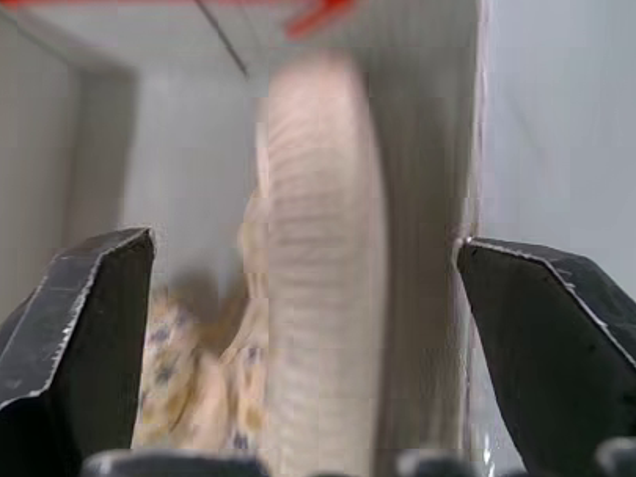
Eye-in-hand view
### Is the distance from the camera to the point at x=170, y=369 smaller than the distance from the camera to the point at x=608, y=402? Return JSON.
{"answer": false}

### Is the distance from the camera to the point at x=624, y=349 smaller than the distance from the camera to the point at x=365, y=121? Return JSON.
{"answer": true}

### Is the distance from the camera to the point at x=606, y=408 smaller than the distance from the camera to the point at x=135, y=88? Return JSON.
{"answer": true}

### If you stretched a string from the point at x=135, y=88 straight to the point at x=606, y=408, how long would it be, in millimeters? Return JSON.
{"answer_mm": 197}

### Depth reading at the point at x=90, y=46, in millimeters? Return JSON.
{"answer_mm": 204}

